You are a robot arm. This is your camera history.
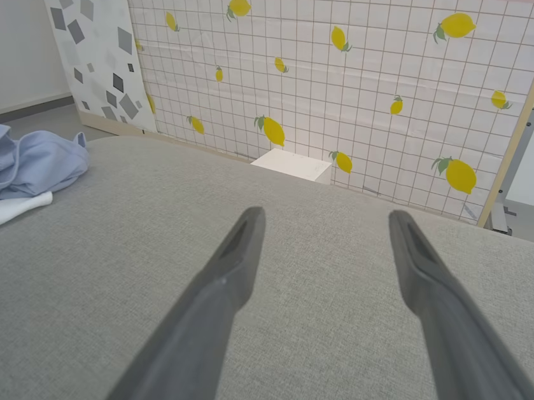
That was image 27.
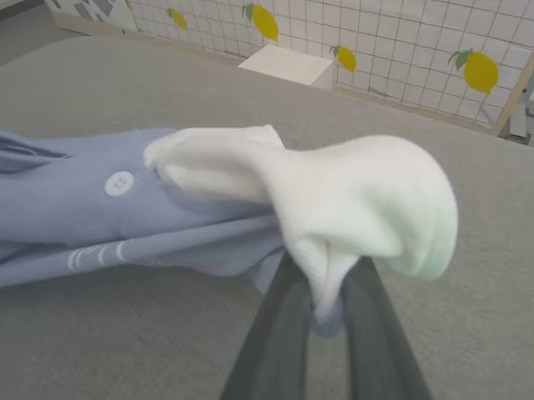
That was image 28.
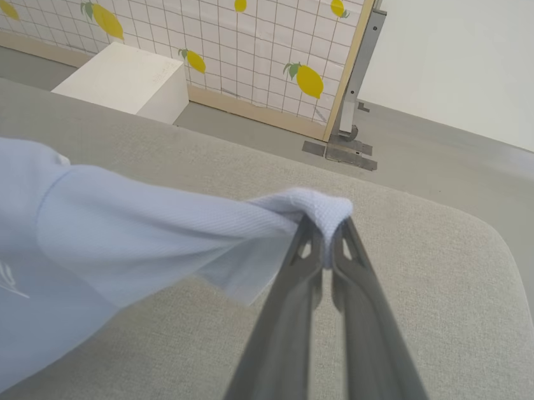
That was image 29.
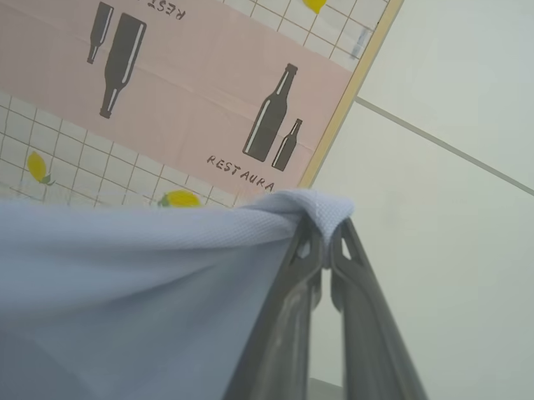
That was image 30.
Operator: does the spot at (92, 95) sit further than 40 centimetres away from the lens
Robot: yes
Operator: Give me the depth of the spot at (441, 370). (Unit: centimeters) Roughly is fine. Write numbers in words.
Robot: ninety-three centimetres
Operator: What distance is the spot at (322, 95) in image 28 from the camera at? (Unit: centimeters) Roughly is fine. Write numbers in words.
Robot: thirty-six centimetres
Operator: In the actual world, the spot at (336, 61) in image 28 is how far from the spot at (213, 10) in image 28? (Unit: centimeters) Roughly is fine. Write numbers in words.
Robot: forty-two centimetres
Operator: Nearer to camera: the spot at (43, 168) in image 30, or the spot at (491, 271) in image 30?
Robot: the spot at (43, 168) in image 30
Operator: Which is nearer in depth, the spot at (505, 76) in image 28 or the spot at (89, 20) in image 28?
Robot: the spot at (505, 76) in image 28
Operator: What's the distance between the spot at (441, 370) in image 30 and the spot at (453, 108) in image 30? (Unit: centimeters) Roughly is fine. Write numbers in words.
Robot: eighty-one centimetres
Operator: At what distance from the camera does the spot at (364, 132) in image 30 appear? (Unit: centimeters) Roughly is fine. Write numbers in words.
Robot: seventy-three centimetres
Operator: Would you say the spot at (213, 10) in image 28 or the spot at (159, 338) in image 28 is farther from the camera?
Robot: the spot at (213, 10) in image 28
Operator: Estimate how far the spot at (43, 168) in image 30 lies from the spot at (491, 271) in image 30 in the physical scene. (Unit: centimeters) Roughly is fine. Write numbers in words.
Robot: one hundred eleven centimetres
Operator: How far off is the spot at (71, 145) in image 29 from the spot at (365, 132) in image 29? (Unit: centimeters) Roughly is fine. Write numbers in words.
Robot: eighty-nine centimetres
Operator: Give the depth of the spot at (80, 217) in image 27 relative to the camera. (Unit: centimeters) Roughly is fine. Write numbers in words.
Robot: thirty-nine centimetres
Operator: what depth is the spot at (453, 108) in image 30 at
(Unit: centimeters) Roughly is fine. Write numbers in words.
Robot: sixty-nine centimetres
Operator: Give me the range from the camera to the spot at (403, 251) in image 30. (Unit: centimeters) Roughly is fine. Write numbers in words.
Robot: eighty-two centimetres
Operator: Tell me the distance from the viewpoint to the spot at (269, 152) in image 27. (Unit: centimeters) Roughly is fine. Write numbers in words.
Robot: one hundred six centimetres
